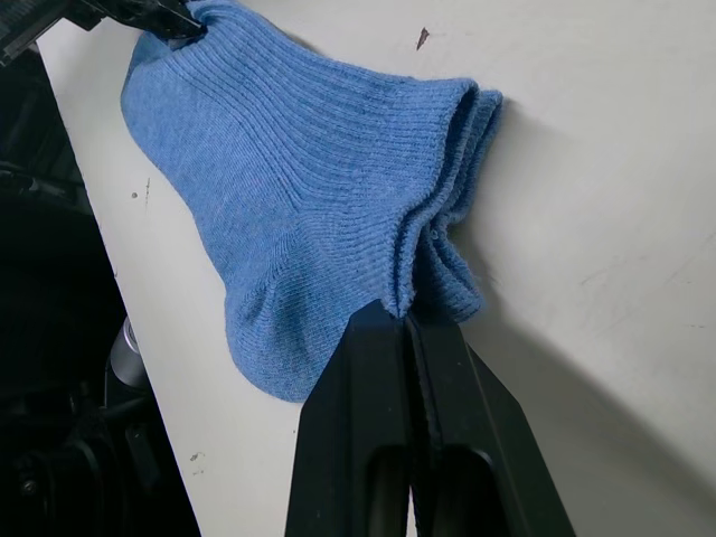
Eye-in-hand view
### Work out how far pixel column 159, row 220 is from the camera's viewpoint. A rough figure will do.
~21 centimeters

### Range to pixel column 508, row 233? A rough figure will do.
~10 centimeters

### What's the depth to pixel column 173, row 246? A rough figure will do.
~19 centimeters

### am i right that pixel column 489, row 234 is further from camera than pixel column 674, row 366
Yes

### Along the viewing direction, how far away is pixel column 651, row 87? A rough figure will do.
~9 centimeters

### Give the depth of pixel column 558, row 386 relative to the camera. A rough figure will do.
~9 centimeters

